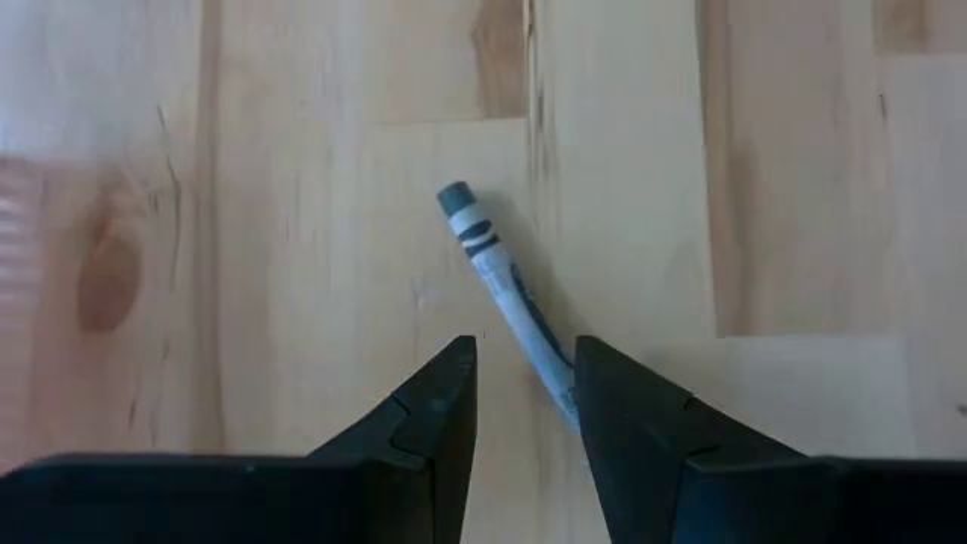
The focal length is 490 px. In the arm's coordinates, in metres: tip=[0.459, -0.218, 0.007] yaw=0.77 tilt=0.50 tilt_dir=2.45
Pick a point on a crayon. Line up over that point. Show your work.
Crayon: pixel (499, 280)
Where the gripper would land: (531, 361)
Error right in the picture ≈ -0.008 m
Error up in the picture ≈ 0.019 m
Picture right, in the arm's axes = (cos(yaw), sin(yaw)) = (cos(0.77), sin(0.77)) = (0.718, 0.696)
Picture up, in the arm's axes = (-sin(yaw), cos(yaw)) = (-0.696, 0.718)
Move = error right × picture right + error up × picture up = -0.008 × (0.718, 0.696) + 0.019 × (-0.696, 0.718) = (-0.019, 0.008) m
New position = tip + move = (0.459, -0.218) + (-0.019, 0.008) = (0.440, -0.210) m
Distance to move = √((-0.019)² + 0.008²) = 0.021 m
Lined up before the move (within 0.02 m)? 0.021 ≥ 0.02, so no
